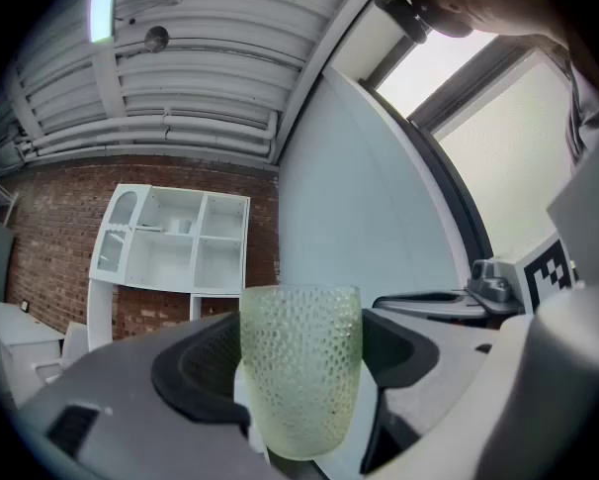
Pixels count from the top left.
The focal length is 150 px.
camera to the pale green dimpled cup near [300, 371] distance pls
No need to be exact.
0.05 m.
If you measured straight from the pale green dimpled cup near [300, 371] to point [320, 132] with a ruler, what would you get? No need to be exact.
1.02 m.
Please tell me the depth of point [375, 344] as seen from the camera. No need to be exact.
0.06 m.
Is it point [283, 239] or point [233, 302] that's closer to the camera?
Point [233, 302].
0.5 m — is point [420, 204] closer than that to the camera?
Yes.
